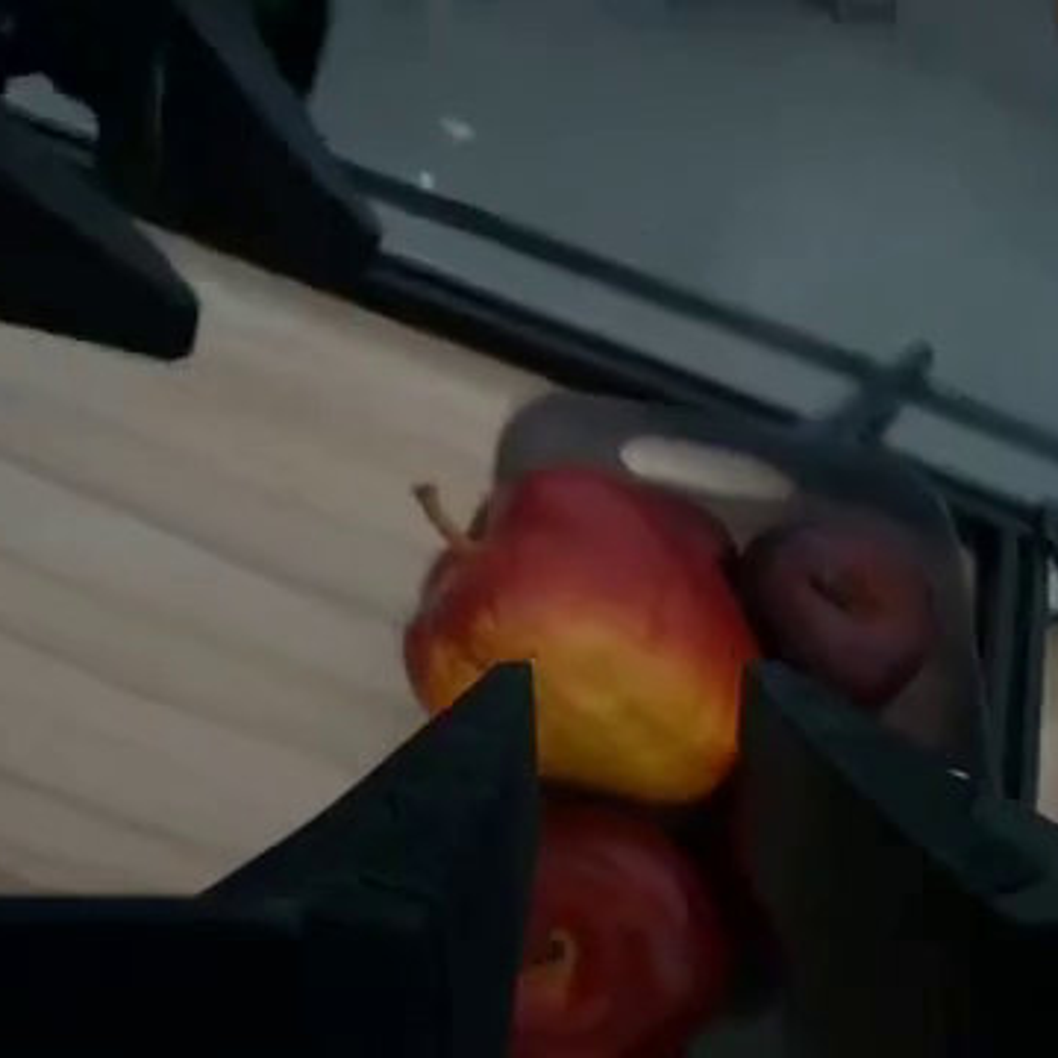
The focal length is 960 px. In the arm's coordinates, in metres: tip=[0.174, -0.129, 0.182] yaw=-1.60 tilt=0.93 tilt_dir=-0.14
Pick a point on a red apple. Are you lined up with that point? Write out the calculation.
Red apple: pixel (592, 938)
Spot straight below the gripper: (496, 961)
Offset right in the picture ≈ 0.013 m
Offset up in the picture ≈ -0.008 m, ignoring height (the point only appears above the landing spot because of the viewpoint)
Picture right, in the arm's axes = (cos(yaw), sin(yaw)) = (cos(-1.60), sin(-1.60)) = (-0.029, -1.000)
Picture up, in the arm's axes = (-sin(yaw), cos(yaw)) = (1.000, -0.029)
Move = offset right × picture right + offset up × picture up = 0.013 × (-0.029, -1.000) + (-0.008) × (1.000, -0.029) = (-0.008, -0.013) m
Goal = tip + move = (0.174, -0.129) + (-0.008, -0.013) = (0.166, -0.142) m
Length of the move = √((-0.008)² + (-0.013)²) = 0.015 m
Lined up (within 0.02 m)? 0.015 < 0.02, so yes
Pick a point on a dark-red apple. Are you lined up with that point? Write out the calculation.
Dark-red apple: pixel (841, 601)
Spot straight below the gripper: (496, 961)
Offset right in the picture ≈ 0.090 m
Offset up in the picture ≈ 0.086 m
Picture right, in the arm's axes = (cos(yaw), sin(yaw)) = (cos(-1.60), sin(-1.60)) = (-0.029, -1.000)
Picture up, in the arm's axes = (-sin(yaw), cos(yaw)) = (1.000, -0.029)
Move = offset right × picture right + offset up × picture up = 0.090 × (-0.029, -1.000) + 0.086 × (1.000, -0.029) = (0.083, -0.092) m
Goal = tip + move = (0.174, -0.129) + (0.083, -0.092) = (0.257, -0.221) m
Length of the move = √(0.083² + (-0.092)²) = 0.124 m
Lined up (within 0.02 m)? 0.124 ≥ 0.02, so no
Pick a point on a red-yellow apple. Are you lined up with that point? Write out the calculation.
Red-yellow apple: pixel (577, 636)
Spot straight below the gripper: (496, 961)
Offset right in the picture ≈ 0.006 m
Offset up in the picture ≈ 0.048 m
Picture right, in the arm's axes = (cos(yaw), sin(yaw)) = (cos(-1.60), sin(-1.60)) = (-0.029, -1.000)
Picture up, in the arm's axes = (-sin(yaw), cos(yaw)) = (1.000, -0.029)
Move = offset right × picture right + offset up × picture up = 0.006 × (-0.029, -1.000) + 0.048 × (1.000, -0.029) = (0.048, -0.007) m
Goal = tip + move = (0.174, -0.129) + (0.048, -0.007) = (0.222, -0.136) m
Length of the move = √(0.048² + (-0.007)²) = 0.049 m
Lined up (within 0.02 m)? 0.049 ≥ 0.02, so no
